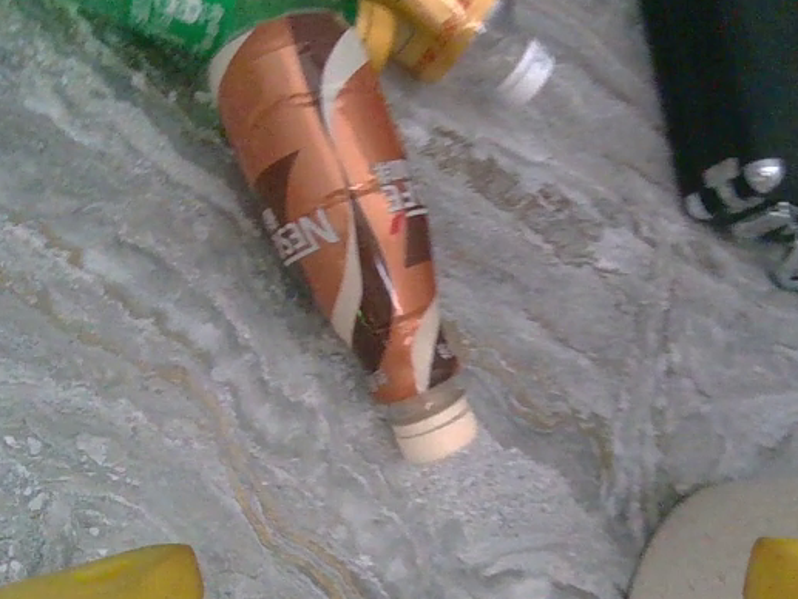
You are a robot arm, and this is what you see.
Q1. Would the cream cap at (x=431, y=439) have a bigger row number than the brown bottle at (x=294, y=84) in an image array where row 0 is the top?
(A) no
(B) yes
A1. B

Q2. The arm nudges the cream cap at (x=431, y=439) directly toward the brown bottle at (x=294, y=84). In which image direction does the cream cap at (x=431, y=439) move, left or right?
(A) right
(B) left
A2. B

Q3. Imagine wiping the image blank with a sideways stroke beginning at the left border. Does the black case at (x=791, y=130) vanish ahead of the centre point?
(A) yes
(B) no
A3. B

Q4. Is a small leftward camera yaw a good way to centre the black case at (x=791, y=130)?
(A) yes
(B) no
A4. B

